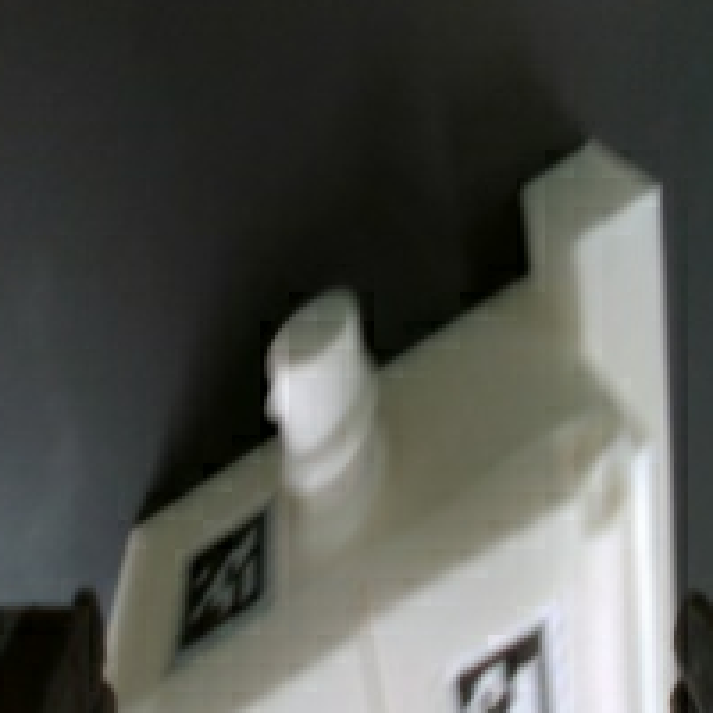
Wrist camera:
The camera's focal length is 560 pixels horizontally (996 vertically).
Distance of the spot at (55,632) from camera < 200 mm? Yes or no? Yes
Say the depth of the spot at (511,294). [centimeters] 16.0
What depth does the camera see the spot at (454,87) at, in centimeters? 14.7
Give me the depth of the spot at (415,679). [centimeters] 11.4
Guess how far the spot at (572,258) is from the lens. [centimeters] 13.2
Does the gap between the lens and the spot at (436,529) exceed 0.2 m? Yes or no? No
